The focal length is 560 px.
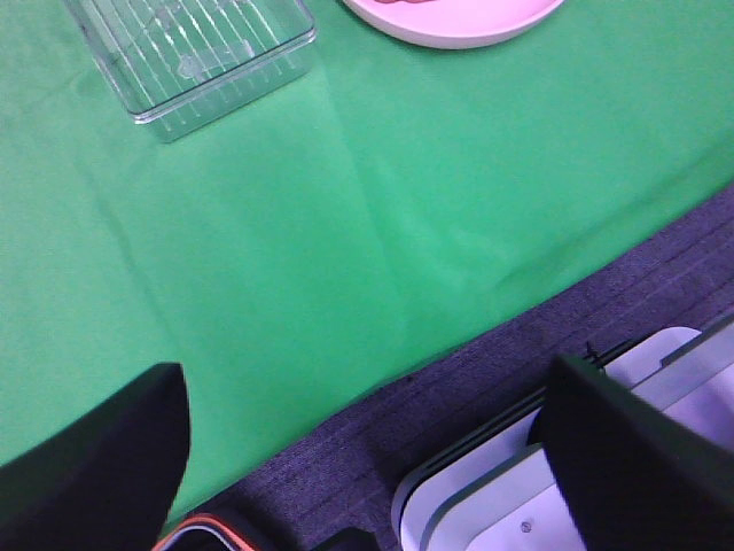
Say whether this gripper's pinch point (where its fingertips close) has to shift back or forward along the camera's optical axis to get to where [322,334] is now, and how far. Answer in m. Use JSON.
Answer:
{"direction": "forward", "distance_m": 0.242}

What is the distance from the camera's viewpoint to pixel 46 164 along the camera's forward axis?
384mm

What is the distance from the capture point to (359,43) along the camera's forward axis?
0.420 meters

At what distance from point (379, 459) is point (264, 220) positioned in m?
0.761

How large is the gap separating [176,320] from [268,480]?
0.737 meters

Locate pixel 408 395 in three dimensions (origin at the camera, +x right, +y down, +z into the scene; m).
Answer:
(0.082, 0.270, 1.055)

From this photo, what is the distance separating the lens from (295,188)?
0.388 m

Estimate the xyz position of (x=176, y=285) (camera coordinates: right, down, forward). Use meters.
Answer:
(-0.122, 0.023, 0.366)

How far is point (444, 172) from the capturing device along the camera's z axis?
397 millimetres

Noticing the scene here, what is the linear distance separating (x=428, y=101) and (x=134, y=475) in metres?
0.357

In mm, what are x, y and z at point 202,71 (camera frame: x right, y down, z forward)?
(-115, -127, 404)

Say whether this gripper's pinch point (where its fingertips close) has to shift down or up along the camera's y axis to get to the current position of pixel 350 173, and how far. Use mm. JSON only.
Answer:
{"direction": "up", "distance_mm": 85}

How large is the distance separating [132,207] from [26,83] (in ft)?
0.396

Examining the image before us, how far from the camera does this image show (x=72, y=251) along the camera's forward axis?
369 mm

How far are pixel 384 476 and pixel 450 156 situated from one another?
2.548 ft

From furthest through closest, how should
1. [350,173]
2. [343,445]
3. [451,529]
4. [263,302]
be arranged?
[343,445] → [451,529] → [350,173] → [263,302]

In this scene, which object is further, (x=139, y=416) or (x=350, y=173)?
(x=350, y=173)

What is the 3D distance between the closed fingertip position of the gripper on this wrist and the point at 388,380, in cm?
24.4

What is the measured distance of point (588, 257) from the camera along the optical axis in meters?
0.396

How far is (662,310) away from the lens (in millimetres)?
1118

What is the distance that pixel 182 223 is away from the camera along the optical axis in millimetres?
377

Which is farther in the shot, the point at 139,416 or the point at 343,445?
the point at 343,445

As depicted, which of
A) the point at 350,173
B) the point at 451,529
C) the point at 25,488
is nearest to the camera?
the point at 25,488

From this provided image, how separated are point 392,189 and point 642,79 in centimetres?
20.8

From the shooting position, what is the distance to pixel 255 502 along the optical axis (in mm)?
992

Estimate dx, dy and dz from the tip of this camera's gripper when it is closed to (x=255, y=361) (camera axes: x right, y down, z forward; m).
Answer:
(-0.069, 0.038, 0.236)

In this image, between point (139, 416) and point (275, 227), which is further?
point (275, 227)
